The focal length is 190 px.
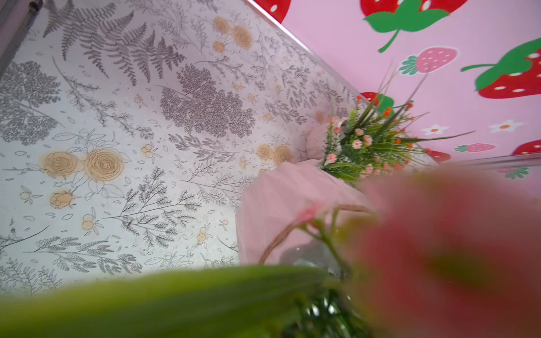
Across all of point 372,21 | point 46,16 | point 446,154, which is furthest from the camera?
point 446,154

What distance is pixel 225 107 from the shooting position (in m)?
0.323

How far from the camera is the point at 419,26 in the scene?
13.92 inches

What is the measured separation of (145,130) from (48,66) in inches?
4.59

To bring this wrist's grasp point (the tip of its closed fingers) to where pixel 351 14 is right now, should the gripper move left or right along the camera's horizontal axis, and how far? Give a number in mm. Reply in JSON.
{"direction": "right", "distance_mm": 163}

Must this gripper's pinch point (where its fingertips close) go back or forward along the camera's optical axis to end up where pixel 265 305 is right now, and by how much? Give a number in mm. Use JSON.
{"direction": "back", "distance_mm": 20}

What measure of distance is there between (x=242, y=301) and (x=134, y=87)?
0.293 m

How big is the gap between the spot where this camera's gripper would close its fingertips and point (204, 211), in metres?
0.219

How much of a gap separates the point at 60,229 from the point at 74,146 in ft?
0.303

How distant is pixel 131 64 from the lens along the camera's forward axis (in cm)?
26.4

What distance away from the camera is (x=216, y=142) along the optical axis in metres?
0.311

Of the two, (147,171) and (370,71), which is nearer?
(147,171)

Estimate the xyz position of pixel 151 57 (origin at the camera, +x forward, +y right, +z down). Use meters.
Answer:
(0.276, -0.165, -0.159)

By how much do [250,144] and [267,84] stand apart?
11.9 centimetres

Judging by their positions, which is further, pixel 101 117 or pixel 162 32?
pixel 162 32

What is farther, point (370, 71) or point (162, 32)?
point (370, 71)

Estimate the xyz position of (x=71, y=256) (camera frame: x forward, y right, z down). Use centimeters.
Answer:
(22.0, -22.6, 9.0)

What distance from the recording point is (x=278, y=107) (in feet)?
1.226

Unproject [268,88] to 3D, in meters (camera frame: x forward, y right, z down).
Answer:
(0.366, 0.007, -0.155)

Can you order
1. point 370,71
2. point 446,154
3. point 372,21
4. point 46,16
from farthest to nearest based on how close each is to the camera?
point 446,154 > point 370,71 > point 372,21 > point 46,16

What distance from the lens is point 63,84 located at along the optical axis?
229 mm

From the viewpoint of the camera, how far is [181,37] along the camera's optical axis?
0.979ft

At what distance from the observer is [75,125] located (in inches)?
9.08

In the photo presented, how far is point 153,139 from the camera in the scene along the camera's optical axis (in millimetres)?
269

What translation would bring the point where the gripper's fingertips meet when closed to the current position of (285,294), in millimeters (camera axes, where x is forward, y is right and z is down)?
(21, 13, 19)

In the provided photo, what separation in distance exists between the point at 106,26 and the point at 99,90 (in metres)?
0.085
